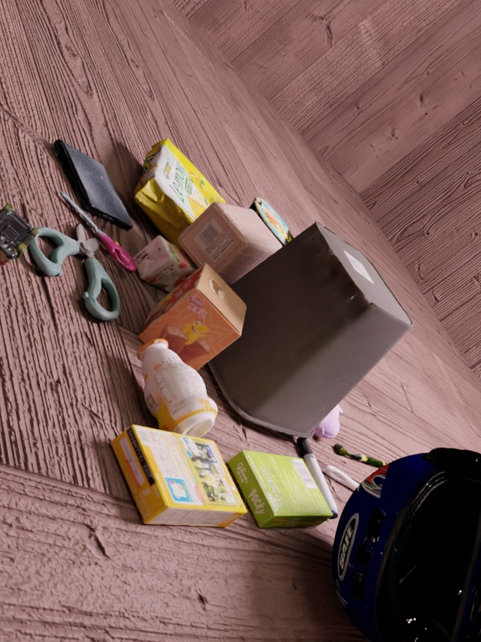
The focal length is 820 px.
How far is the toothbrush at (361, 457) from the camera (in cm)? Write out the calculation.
Opposite edges: (332, 447), (381, 466)
True size across the view ~ 8.6 cm
Apparent size = sqrt((381 - 332)**2 + (466 - 447)**2) = 53 px
Distance = focal length * true size / apparent size = 820 * 8.6 / 53 = 133.1 cm
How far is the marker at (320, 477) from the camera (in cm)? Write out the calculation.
Opposite edges: (298, 437), (336, 517)
True size across the view ~ 11.8 cm
Apparent size = sqrt((336 - 298)**2 + (517 - 437)**2) = 89 px
Distance = focal length * true size / apparent size = 820 * 11.8 / 89 = 108.7 cm
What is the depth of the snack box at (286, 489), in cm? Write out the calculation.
Opposite edges: (252, 450), (295, 528)
True size across the view ~ 10.4 cm
Apparent size = sqrt((295 - 252)**2 + (528 - 450)**2) = 89 px
Distance = focal length * true size / apparent size = 820 * 10.4 / 89 = 95.8 cm
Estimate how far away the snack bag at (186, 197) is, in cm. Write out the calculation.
Opposite edges: (146, 154), (199, 216)
True size across the view ~ 12.5 cm
Apparent size = sqrt((199 - 146)**2 + (216 - 154)**2) = 82 px
Distance = focal length * true size / apparent size = 820 * 12.5 / 82 = 125.0 cm
